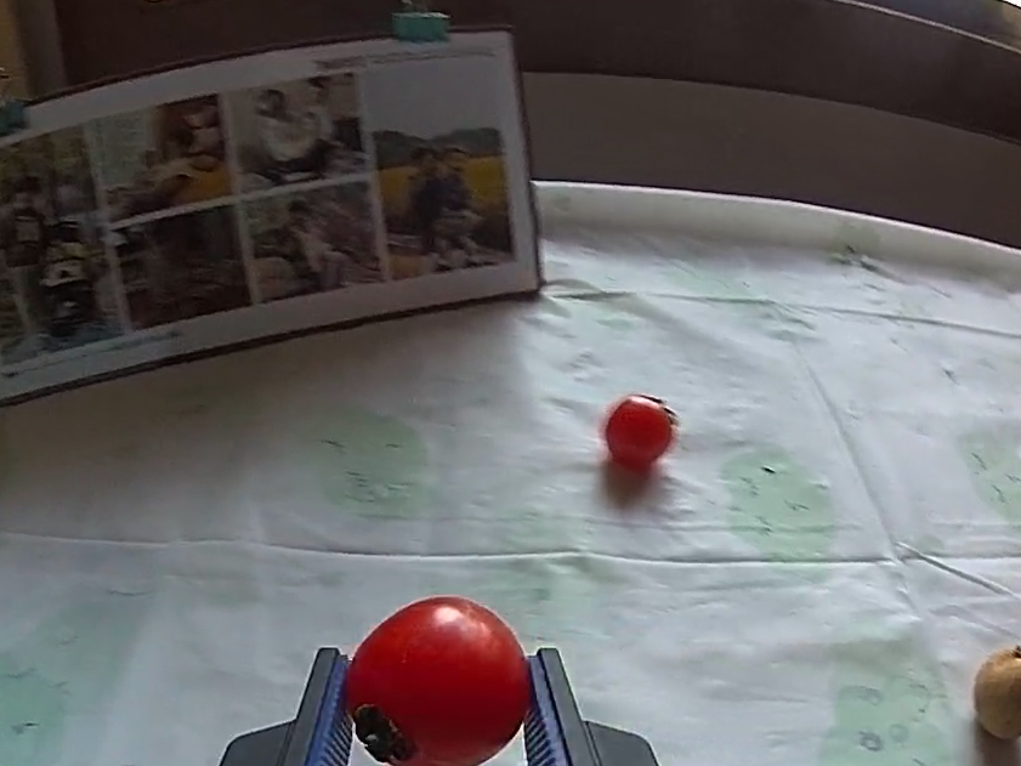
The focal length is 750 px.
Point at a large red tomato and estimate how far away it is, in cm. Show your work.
Pixel: (441, 681)
Endpoints: (355, 735), (519, 642)
Apparent size = √((519 − 355)² + (735 − 642)²) = 189 px
True size ≈ 2.9 cm
Distance = focal length × true size / apparent size = 750 × 2.9 / 189 = 11.5 cm
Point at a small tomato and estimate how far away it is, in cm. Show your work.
Pixel: (637, 429)
Endpoints: (622, 465), (655, 399)
Apparent size = √((655 − 622)² + (465 − 399)²) = 74 px
True size ≈ 2.8 cm
Distance = focal length × true size / apparent size = 750 × 2.8 / 74 = 28.4 cm
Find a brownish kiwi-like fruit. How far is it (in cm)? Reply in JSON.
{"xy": [1011, 690], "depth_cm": 16.3}
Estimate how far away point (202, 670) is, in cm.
21.1
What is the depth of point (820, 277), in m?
0.40
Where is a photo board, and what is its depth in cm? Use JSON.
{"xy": [247, 214], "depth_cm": 33.2}
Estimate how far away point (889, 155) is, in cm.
63.2
